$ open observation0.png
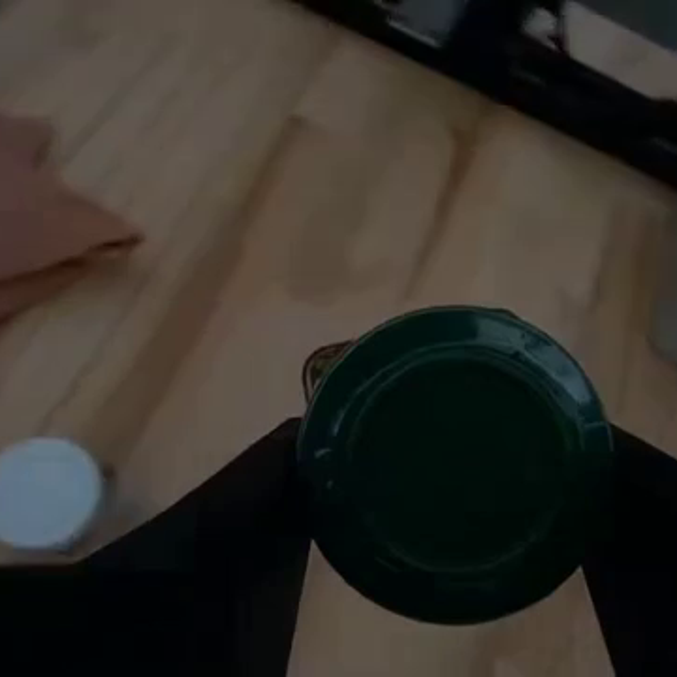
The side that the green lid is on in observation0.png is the right.
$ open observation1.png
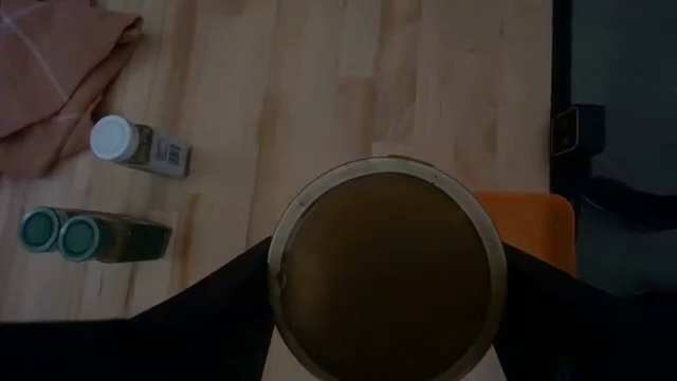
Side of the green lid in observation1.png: left.
